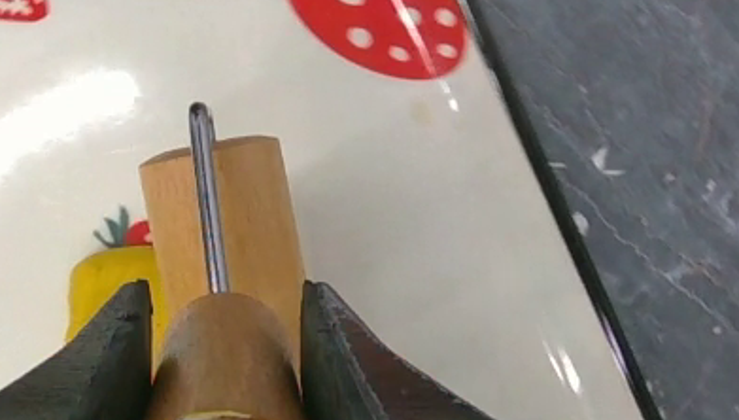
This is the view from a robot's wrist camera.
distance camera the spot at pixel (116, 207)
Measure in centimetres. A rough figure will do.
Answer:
The depth is 29 cm.
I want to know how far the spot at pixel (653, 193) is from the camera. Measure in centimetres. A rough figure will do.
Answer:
Approximately 32 cm.
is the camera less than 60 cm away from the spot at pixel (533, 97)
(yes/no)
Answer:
yes
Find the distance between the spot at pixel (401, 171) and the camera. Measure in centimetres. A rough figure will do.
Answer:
Close to 31 cm.
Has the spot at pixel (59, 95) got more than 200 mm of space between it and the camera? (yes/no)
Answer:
yes
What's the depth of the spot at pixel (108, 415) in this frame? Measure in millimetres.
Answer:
Close to 95 mm.
